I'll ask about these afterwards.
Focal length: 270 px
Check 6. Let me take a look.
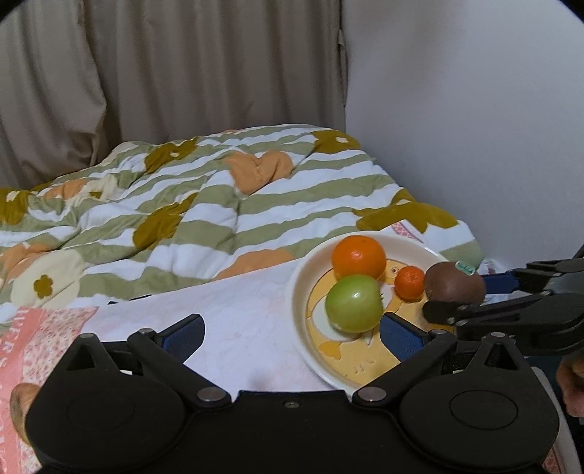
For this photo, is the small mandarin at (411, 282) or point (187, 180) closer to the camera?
small mandarin at (411, 282)
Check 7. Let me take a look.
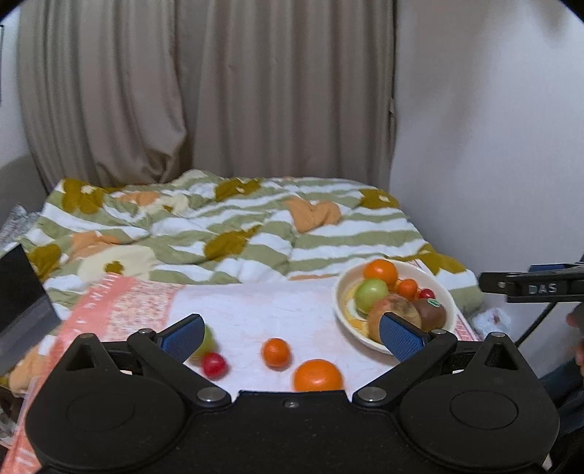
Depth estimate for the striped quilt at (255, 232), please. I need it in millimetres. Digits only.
885
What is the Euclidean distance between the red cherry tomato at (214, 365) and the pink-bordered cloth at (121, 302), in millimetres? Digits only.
226
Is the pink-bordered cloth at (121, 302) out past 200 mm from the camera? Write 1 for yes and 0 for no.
1
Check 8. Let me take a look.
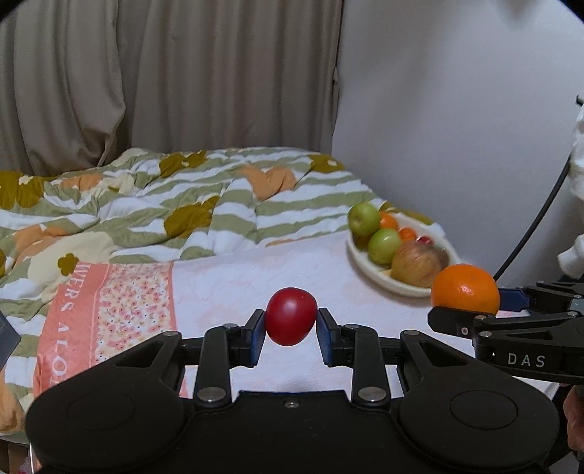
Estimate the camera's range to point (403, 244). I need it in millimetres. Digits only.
357
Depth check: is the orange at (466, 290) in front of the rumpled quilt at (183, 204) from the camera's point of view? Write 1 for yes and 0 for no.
1
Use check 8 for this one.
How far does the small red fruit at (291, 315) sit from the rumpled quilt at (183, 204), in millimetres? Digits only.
805
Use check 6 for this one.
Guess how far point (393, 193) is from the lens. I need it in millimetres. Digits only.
696
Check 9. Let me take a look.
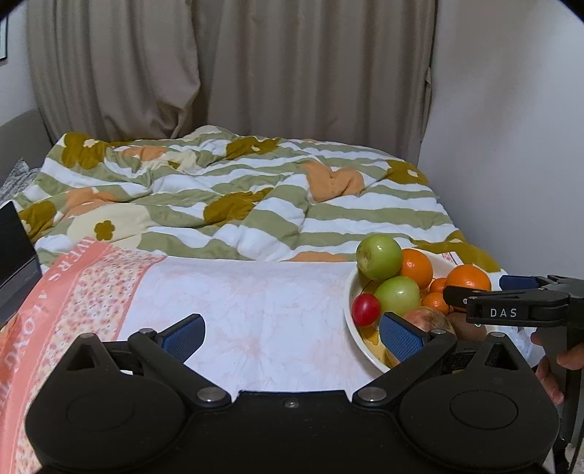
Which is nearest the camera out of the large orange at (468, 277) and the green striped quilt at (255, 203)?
large orange
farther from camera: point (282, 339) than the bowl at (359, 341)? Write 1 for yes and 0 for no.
1
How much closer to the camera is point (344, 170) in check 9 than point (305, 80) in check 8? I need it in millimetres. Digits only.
363
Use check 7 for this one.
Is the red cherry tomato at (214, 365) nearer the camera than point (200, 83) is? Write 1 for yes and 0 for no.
1
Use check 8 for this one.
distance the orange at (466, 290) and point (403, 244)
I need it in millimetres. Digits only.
202
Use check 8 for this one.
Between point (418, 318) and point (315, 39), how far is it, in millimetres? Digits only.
1445
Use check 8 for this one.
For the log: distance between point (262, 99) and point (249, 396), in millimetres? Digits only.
1486
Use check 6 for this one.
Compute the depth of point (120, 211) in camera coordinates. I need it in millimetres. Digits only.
678
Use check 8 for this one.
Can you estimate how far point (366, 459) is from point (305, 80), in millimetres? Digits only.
1582
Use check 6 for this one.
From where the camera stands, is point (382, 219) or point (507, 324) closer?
point (507, 324)
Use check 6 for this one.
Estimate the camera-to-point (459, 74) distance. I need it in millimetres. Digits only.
536
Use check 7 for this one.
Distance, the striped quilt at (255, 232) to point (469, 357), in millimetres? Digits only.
832
